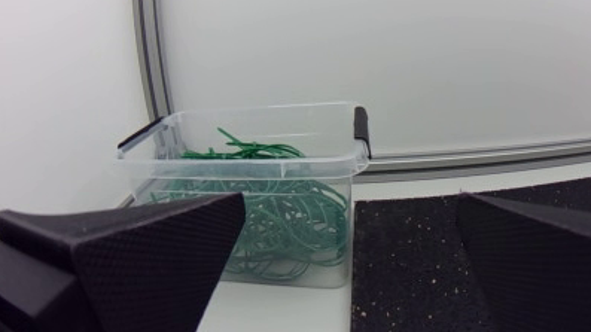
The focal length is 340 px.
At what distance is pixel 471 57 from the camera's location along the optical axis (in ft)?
1.681

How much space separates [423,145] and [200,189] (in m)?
0.436

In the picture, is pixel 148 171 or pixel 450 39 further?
pixel 450 39

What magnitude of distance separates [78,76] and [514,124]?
0.767 meters

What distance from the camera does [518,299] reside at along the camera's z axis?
2.54 inches

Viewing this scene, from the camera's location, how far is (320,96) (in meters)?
0.595

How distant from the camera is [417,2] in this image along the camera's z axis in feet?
1.610

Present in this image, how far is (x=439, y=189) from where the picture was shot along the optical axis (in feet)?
1.763

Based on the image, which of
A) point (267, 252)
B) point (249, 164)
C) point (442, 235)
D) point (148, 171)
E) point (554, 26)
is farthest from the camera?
point (554, 26)

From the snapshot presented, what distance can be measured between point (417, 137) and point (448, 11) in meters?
0.240

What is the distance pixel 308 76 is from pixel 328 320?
1.344 feet

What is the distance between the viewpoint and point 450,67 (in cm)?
52.9

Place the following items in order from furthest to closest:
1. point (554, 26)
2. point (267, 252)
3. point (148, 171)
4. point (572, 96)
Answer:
point (572, 96) > point (554, 26) > point (267, 252) > point (148, 171)

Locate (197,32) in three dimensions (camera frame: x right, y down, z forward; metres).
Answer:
(-0.193, -0.244, 0.585)

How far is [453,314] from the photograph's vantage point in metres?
0.292

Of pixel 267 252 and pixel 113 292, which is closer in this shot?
pixel 113 292

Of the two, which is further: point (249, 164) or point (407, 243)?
point (407, 243)

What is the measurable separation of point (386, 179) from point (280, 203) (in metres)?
0.320

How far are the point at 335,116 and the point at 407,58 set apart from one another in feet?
0.668

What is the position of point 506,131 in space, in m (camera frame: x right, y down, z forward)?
(0.404, -0.055, 0.557)

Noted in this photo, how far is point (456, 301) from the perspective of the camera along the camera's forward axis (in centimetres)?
30.7

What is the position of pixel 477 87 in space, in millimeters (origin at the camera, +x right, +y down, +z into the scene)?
(326, -137, 533)

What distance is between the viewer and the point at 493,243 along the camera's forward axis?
3.04 inches
